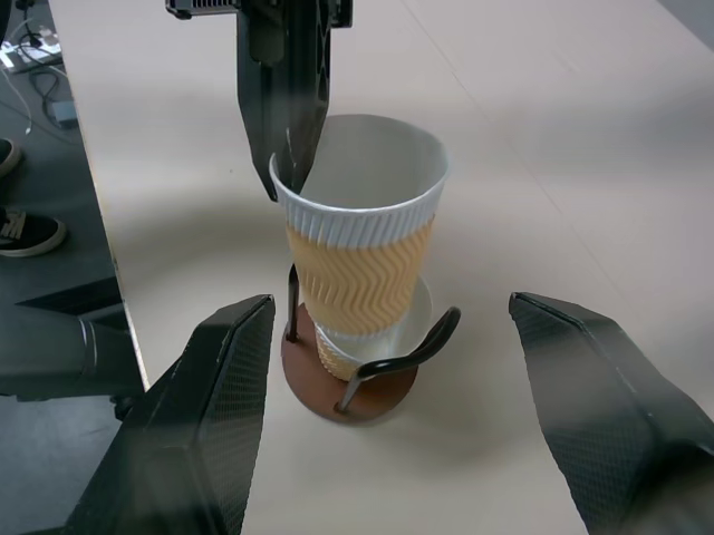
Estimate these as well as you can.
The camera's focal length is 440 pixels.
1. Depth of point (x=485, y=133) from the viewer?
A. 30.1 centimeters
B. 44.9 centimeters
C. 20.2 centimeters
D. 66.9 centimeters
B
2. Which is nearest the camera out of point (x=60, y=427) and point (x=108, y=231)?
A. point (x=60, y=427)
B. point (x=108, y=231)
B
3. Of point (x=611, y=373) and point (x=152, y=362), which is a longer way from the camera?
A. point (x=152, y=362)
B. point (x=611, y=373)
A
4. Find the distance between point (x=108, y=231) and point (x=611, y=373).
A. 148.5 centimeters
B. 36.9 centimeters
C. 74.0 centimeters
B
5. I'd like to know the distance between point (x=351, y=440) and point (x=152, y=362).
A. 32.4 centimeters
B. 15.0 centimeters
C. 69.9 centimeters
B
